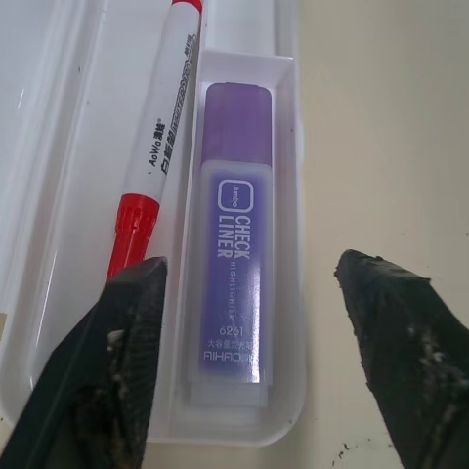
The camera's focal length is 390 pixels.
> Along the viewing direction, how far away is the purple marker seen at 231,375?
118 mm.
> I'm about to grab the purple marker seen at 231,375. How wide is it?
26 mm.
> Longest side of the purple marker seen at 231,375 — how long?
116 mm.
